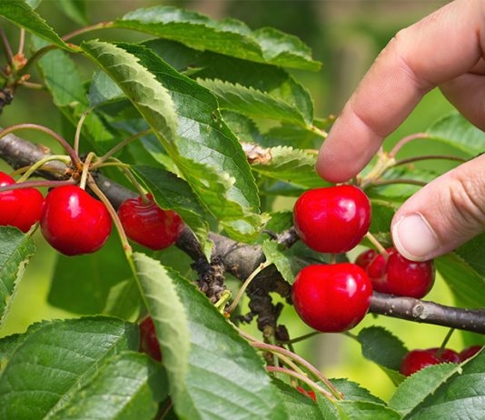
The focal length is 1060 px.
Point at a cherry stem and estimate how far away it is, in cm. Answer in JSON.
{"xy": [300, 362], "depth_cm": 28.0}
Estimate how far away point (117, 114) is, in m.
0.349
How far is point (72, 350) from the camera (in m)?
0.258
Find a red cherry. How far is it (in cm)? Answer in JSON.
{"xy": [331, 296], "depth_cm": 28.8}
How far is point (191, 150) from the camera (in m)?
0.275
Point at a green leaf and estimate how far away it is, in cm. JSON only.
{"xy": [221, 35], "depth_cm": 32.2}
